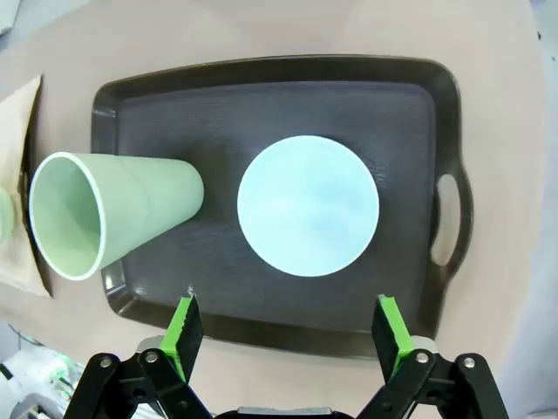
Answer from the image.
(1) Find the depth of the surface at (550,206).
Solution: 25.0 cm
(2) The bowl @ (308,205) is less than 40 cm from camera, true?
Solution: yes
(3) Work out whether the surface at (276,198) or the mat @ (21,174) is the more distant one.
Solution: the mat @ (21,174)
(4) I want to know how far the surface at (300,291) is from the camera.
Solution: 31.9 cm
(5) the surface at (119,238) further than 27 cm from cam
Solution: no
